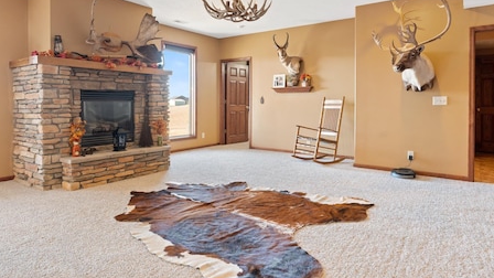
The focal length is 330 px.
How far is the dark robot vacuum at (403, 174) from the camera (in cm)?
458.2
